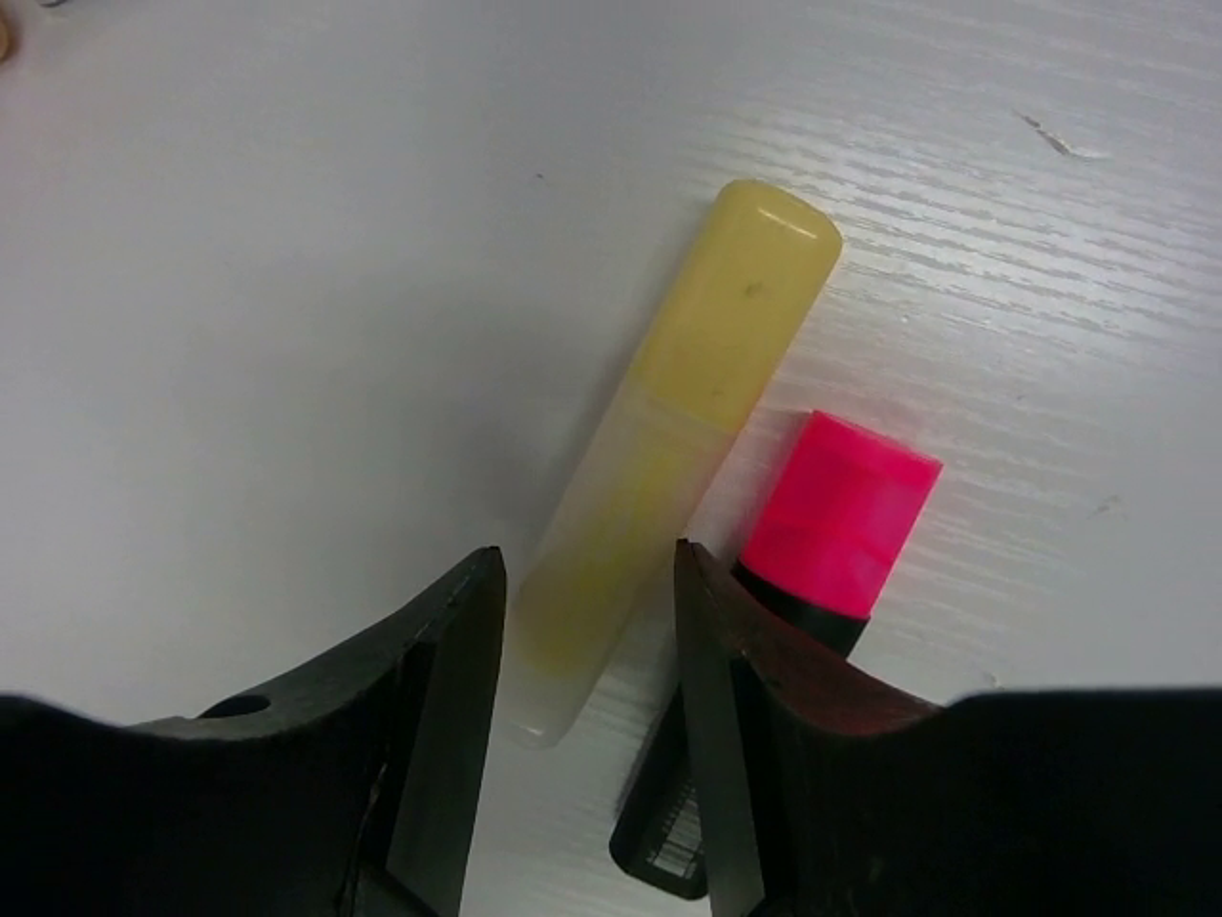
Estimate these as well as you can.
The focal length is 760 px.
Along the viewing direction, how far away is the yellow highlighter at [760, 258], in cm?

13.0

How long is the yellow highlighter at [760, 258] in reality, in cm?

12.0

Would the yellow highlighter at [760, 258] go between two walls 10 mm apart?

No

